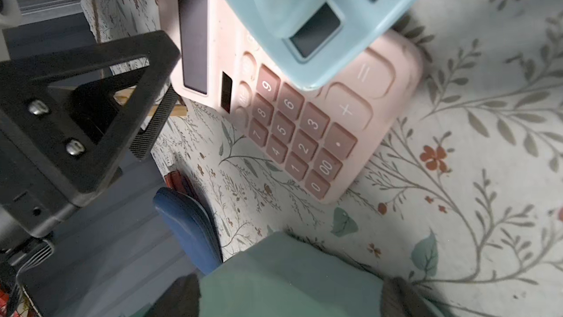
What's the range from the camera to the pink calculator? Report lengths in meters. Roughly is fine. Tell me briefly.
0.16 metres from the camera.

Does the pink calculator lie on the left-hand or right-hand side of the gripper? Tell me briefly.
Should be right.

